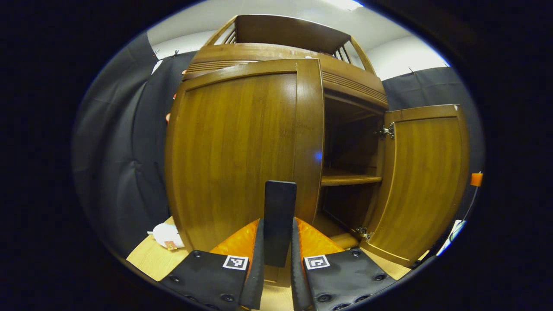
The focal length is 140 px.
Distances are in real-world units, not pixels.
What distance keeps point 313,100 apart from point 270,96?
5.8 centimetres

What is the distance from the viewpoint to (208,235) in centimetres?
21.1

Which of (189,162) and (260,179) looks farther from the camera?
(189,162)

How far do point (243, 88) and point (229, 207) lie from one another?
0.209m

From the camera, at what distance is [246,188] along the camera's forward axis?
188 mm

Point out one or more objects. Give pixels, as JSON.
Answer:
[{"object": "wooden shoe cabinet", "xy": [276, 52]}, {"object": "small white soft toy", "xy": [166, 235]}]

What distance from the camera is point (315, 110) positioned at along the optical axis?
0.163m

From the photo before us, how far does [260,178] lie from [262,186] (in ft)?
0.045

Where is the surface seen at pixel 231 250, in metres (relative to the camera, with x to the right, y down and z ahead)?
(-0.034, 0.081, 0.078)

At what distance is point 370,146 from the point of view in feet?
1.237

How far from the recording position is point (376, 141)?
34.6 centimetres

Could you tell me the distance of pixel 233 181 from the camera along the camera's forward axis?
0.192 metres

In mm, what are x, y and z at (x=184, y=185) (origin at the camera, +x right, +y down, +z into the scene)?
(-170, 59, 212)

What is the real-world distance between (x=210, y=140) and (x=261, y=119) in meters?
0.091

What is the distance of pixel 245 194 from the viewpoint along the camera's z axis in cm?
18.8

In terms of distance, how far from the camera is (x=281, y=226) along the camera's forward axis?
133 millimetres

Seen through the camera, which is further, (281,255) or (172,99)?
(172,99)

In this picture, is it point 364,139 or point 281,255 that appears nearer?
point 281,255
